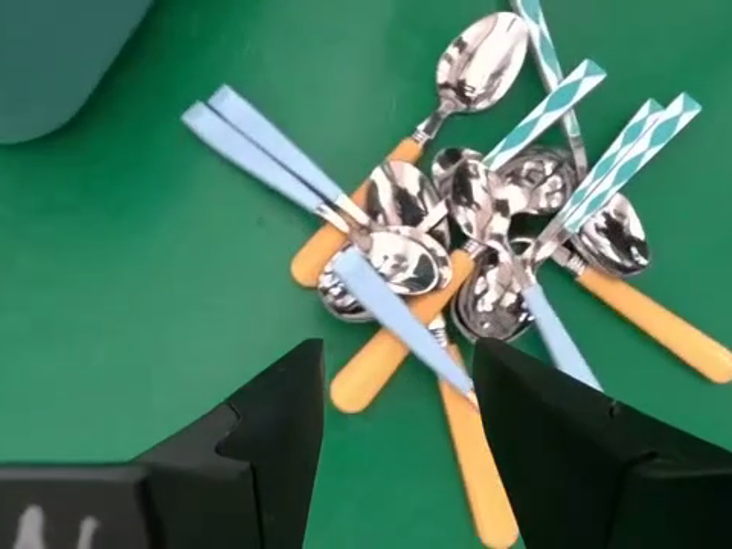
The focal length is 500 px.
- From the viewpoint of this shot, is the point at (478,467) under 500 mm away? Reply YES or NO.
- YES.
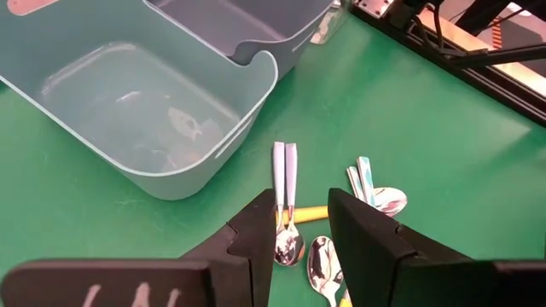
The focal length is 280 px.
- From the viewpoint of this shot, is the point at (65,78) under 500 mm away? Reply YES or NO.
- YES.
